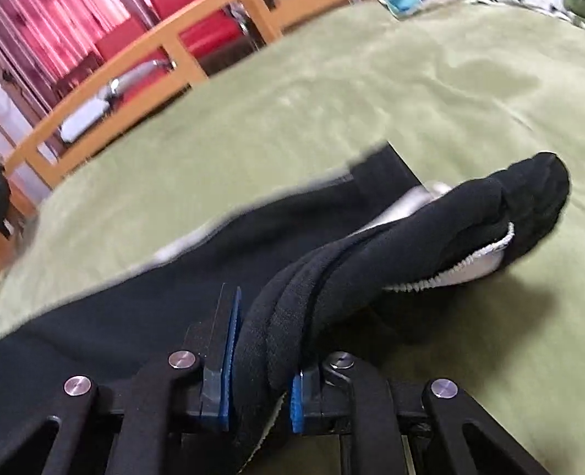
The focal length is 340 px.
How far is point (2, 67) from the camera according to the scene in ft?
5.189

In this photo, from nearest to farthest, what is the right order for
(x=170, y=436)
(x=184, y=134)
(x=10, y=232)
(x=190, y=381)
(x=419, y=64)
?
1. (x=170, y=436)
2. (x=190, y=381)
3. (x=419, y=64)
4. (x=184, y=134)
5. (x=10, y=232)

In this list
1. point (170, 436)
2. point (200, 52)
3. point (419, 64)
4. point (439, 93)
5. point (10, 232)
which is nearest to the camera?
point (170, 436)

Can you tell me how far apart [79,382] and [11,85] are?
2893mm

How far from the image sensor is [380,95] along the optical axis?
1.622 ft

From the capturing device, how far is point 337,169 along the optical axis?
0.435 m

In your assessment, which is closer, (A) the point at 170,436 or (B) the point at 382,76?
(A) the point at 170,436

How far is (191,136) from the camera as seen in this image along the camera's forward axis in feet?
2.411

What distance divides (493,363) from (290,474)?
167 mm

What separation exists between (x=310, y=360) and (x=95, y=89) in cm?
110.7

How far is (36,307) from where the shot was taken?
582 mm

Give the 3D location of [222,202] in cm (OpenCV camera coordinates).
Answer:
(-10.7, -5.3, 50.6)

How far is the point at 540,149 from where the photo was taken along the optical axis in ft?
0.953

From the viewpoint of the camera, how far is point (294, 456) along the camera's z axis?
21.8 cm

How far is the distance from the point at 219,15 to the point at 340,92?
1.694 metres

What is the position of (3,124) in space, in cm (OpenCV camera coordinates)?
(-203.3, -75.9, 164.6)

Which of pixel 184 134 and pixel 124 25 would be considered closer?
pixel 184 134

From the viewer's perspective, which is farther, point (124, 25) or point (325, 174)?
point (124, 25)

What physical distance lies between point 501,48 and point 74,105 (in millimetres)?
1160

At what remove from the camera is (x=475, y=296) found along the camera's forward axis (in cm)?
24.4

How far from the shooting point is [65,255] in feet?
2.201

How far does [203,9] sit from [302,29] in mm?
304

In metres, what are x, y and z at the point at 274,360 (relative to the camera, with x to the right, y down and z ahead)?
(-0.004, 0.033, 0.085)
